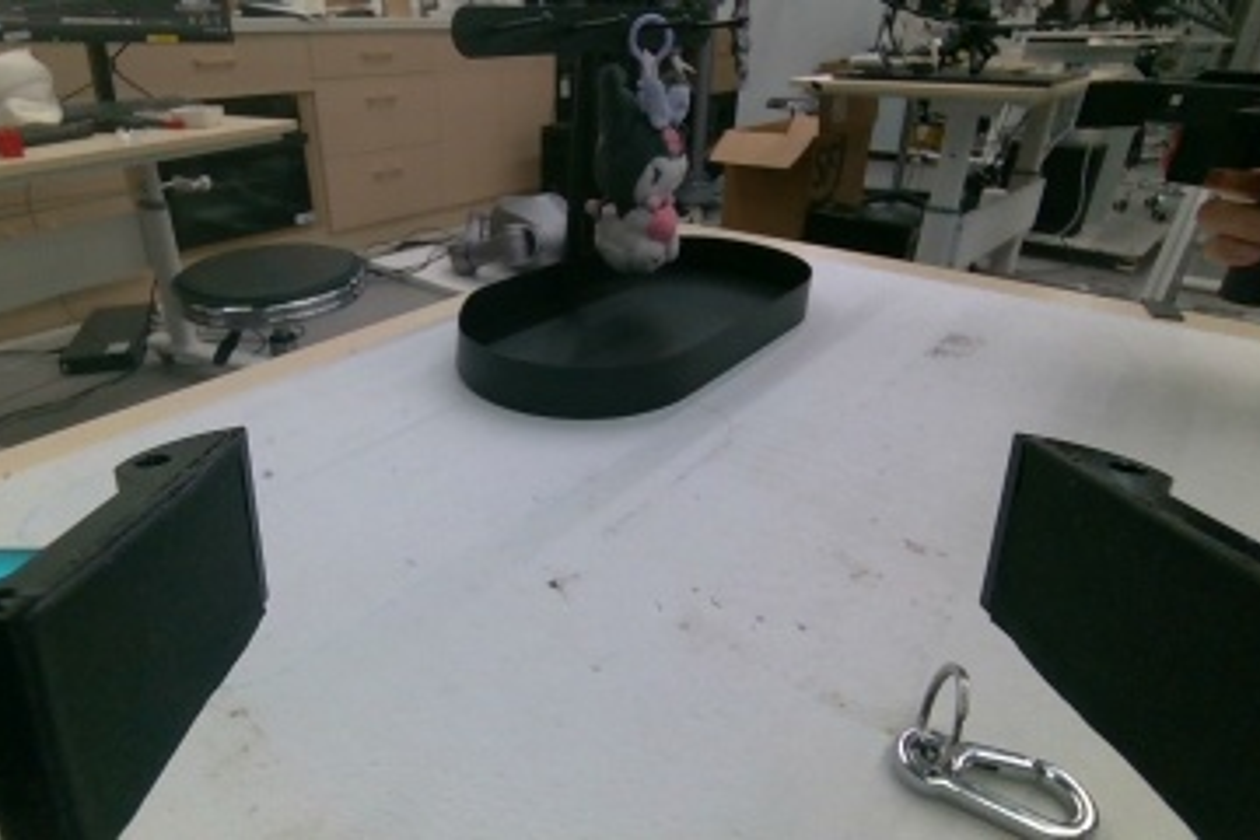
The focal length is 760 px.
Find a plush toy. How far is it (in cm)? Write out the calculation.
Location: (642, 166)
Edge pixels: (601, 140), (685, 147)
Size in pixels = sqrt((685 - 601)**2 + (147 - 140)**2) = 84 px
Actual size ~ 5.5 cm
Distance from the camera = focal length * actual size / size in pixels = 760 * 5.5 / 84 = 49.8 cm
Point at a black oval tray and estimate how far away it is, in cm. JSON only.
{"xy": [603, 344], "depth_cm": 48.8}
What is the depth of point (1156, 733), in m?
0.07
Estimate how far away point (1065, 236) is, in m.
2.96
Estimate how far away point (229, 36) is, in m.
1.77
